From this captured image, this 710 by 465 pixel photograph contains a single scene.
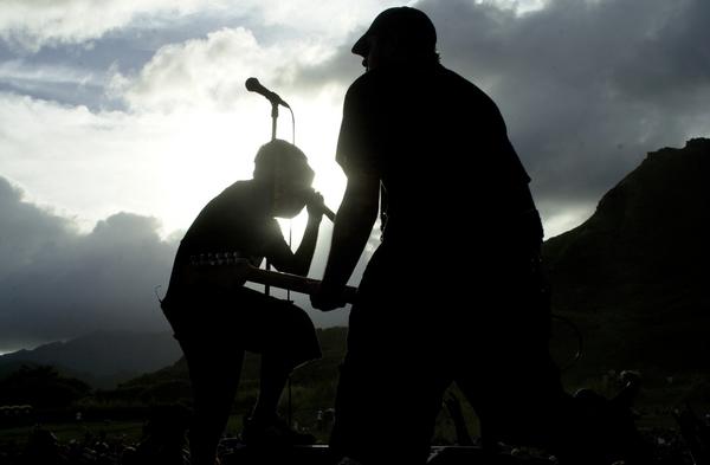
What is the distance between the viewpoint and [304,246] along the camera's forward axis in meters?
6.02

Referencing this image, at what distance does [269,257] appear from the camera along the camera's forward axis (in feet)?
19.4

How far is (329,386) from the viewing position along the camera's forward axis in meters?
23.5

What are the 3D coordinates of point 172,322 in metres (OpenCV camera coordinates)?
(-1.46, 0.72, 4.84)

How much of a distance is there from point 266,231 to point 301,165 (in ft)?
2.59

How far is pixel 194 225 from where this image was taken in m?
5.15

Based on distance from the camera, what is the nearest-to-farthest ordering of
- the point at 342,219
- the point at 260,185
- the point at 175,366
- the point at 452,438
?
the point at 342,219 < the point at 260,185 < the point at 452,438 < the point at 175,366

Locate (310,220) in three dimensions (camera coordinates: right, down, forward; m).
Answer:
(-0.44, -0.12, 6.03)

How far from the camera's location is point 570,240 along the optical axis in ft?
198

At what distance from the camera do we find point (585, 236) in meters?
59.7

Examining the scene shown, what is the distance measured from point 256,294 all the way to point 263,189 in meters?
1.08

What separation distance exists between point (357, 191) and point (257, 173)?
321cm

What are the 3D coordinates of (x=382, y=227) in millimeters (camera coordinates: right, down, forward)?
(126, -21, 2738)

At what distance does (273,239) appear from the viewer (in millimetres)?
5746

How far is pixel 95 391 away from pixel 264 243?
3053 cm

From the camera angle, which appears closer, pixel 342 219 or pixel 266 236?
pixel 342 219

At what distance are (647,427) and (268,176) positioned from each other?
1195 centimetres

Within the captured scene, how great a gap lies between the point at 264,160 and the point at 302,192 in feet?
1.54

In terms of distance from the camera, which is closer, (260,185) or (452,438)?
(260,185)

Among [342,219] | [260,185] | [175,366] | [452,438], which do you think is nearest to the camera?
[342,219]

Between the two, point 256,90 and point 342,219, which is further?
point 256,90

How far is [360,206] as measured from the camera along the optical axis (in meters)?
2.54

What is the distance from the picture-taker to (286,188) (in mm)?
5633
